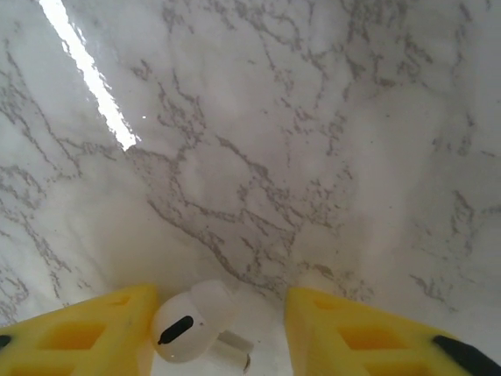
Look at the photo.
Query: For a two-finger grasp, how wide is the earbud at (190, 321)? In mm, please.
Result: About 15 mm across.
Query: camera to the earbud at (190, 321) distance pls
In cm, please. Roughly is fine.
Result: Approximately 8 cm.
